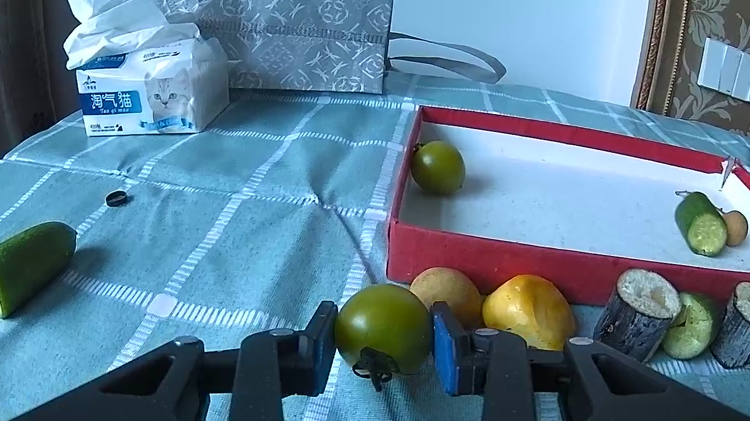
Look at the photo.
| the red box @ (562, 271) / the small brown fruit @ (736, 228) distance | 192 mm |
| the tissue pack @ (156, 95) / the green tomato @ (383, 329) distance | 314 mm |
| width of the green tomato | 30 mm |
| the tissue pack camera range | 331 mm |
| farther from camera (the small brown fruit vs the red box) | The small brown fruit |
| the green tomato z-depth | 126 mm |
